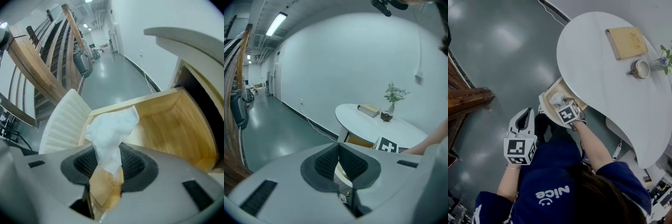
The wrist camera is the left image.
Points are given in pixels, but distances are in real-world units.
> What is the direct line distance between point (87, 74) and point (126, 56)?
I'd say 127.3 cm.
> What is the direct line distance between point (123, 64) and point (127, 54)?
I'd say 35.6 cm.
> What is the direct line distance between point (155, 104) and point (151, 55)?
I'd say 102.0 cm.
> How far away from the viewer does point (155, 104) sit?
Estimated at 16.6 cm.
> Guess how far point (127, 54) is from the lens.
Point (127, 54) sits about 146.4 cm away.
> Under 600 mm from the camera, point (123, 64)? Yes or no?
no
